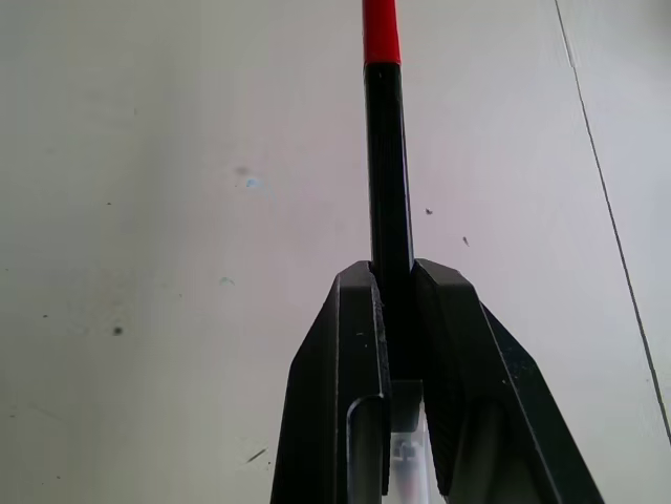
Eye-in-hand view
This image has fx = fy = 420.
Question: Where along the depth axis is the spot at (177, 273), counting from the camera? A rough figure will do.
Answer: 6 inches.

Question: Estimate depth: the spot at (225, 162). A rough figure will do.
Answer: 6 inches.

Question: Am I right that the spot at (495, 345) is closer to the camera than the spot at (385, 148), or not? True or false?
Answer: True.

